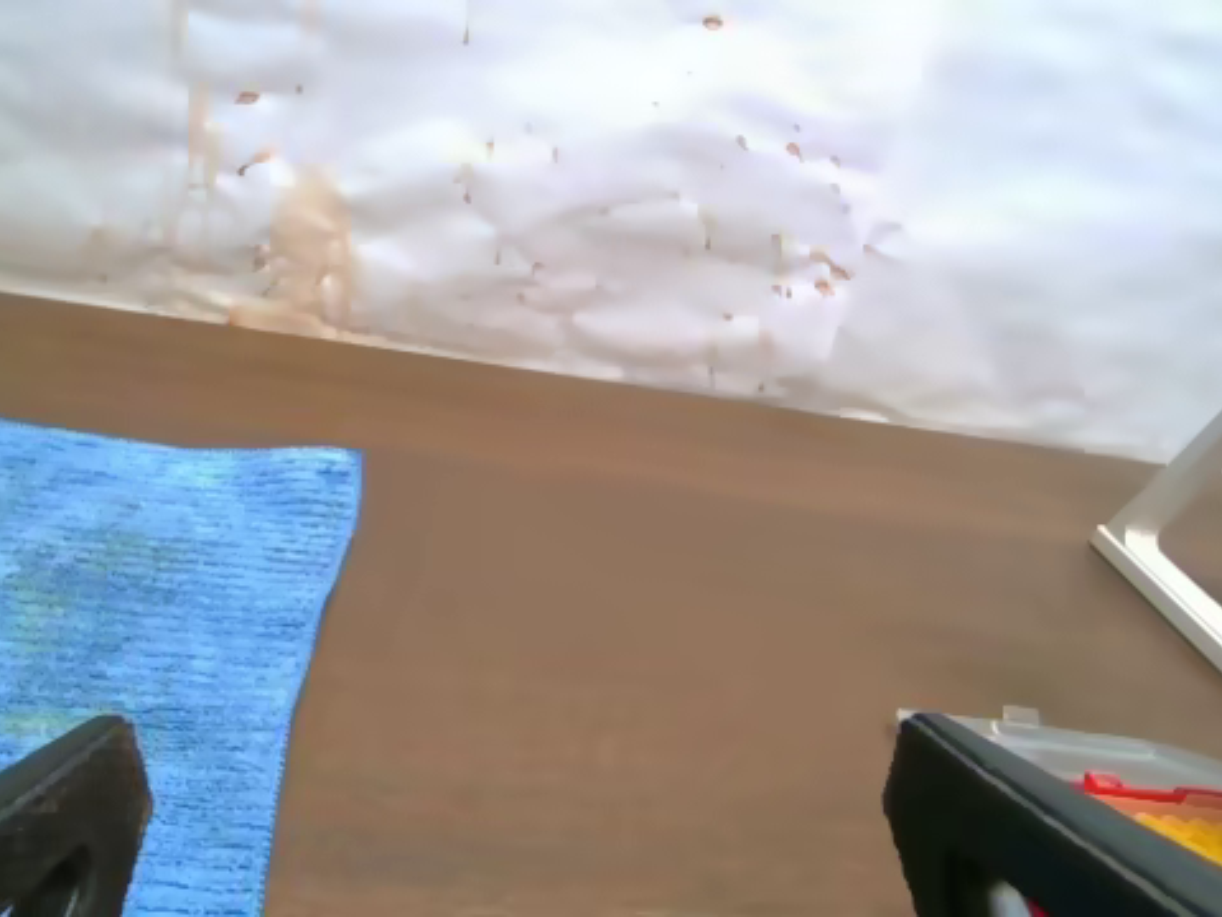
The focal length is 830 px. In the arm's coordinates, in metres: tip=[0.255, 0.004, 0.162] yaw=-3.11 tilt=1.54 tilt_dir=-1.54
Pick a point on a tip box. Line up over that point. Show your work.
Tip box: at (1202, 796)
Spot straight below the gripper: below the image
Offset right in the image ≈ 0.311 m
Offset up in the image ≈ 0.182 m
Image right, in the arm's axes = (cos(yaw), sin(yaw)) = (cos(-3.11), sin(-3.11)) = (-1.000, -0.032)
Image up, in the arm's axes = (-sin(yaw), cos(yaw)) = (0.032, -1.000)
Move = offset right · image right + offset up · image up = 0.311 · (-1.000, -0.032) + 0.182 · (0.032, -1.000) = (-0.305, -0.192) m
Goal = tip + move = (0.255, 0.004) + (-0.305, -0.192) = (-0.050, -0.188) m
Length of the move = √((-0.305)² + (-0.192)²) = 0.360 m
Lined up already (within 0.02 m)? 0.360 ≥ 0.02, so no
